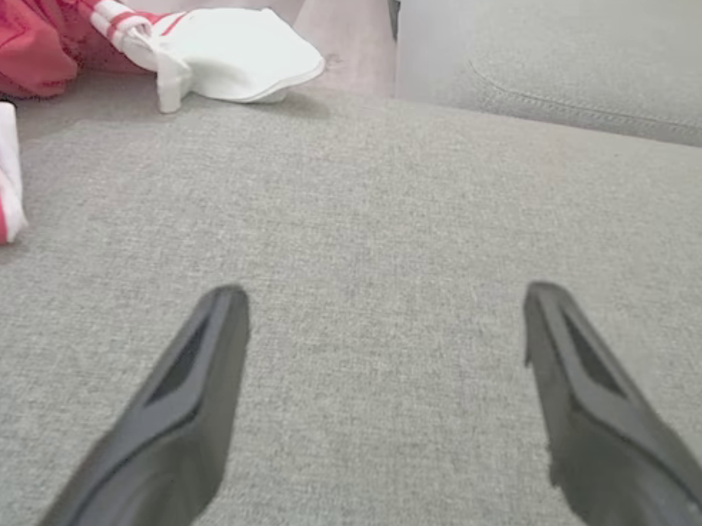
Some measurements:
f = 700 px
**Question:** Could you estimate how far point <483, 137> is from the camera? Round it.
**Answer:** 39 cm from the camera.

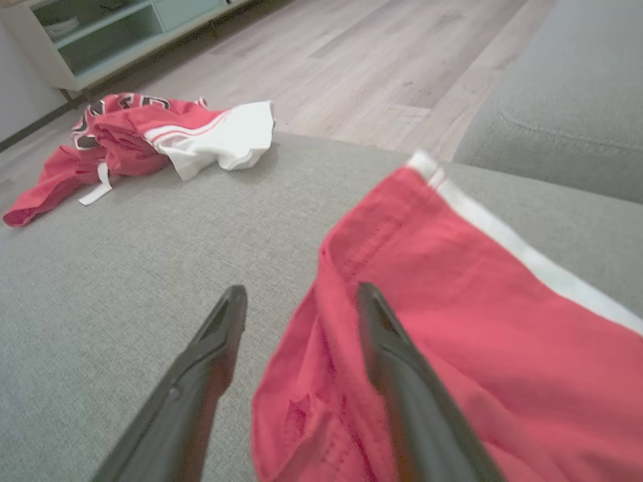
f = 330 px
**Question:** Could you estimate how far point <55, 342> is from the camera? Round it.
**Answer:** 21 cm from the camera.

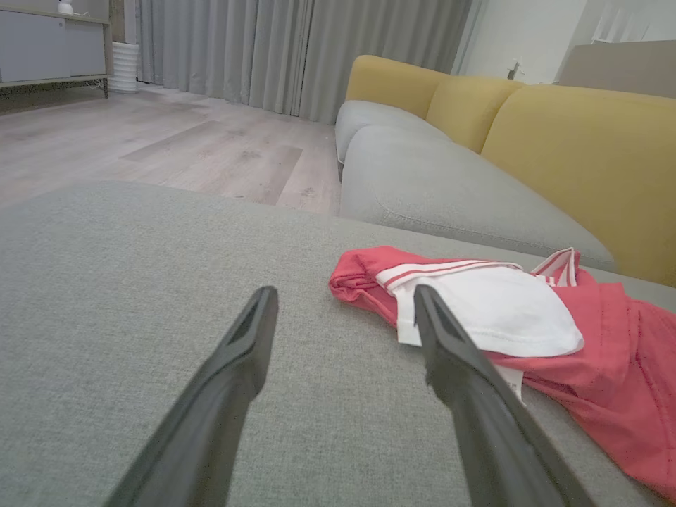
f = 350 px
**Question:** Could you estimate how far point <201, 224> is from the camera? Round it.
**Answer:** 36 cm from the camera.

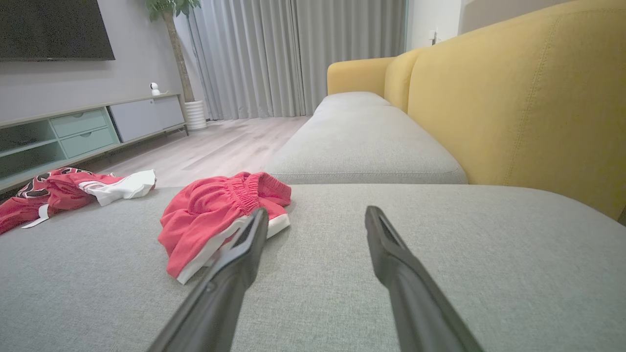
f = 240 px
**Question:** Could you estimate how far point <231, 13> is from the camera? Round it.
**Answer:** 324 cm from the camera.

